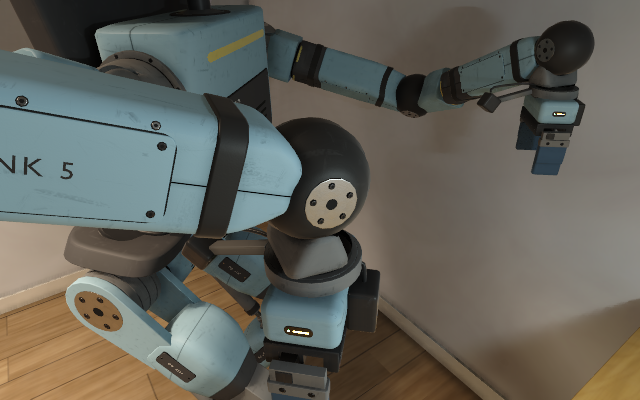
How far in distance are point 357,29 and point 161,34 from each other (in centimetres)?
100.7

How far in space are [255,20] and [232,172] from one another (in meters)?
0.664

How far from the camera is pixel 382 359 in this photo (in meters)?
1.594

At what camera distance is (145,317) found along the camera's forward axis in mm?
793

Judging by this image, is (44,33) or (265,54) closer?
(44,33)

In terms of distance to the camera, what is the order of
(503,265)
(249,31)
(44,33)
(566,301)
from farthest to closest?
(503,265)
(566,301)
(249,31)
(44,33)

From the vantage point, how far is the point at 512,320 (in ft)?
4.043

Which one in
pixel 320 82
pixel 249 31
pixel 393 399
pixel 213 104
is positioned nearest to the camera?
pixel 213 104

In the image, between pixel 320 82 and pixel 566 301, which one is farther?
pixel 566 301

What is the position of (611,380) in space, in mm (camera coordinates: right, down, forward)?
(472, 293, 656)

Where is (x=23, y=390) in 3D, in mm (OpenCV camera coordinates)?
(-1111, 714, 1518)

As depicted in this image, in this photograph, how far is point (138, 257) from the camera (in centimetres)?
78.3

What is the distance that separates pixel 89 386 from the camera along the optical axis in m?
1.525

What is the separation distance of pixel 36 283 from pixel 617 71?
2.319 metres

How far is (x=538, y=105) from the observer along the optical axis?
24.60 inches

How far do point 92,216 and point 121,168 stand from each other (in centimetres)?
2.7

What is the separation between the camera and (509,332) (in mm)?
1256

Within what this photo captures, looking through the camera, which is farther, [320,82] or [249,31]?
[320,82]

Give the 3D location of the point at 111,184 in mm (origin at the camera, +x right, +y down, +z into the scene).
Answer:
(-94, -7, 182)

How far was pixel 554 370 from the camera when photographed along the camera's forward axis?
116.3 cm

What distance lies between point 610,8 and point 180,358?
1.095 metres

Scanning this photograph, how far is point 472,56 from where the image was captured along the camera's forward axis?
1072 mm

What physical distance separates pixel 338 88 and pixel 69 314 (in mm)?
1679
